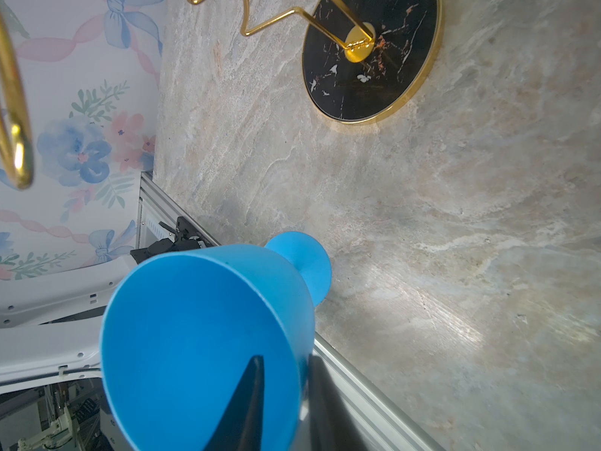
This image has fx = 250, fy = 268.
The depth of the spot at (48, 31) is 42.5cm.
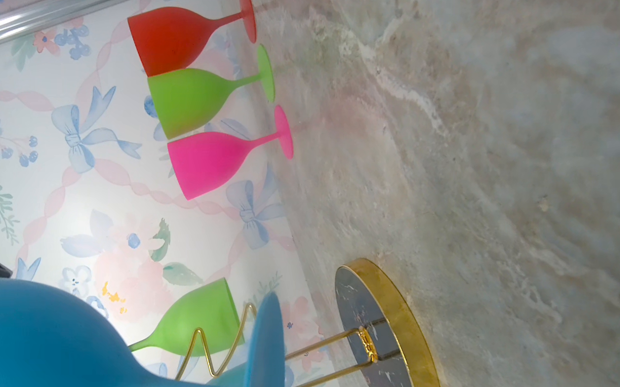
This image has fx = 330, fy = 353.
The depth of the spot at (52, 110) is 63.7cm.
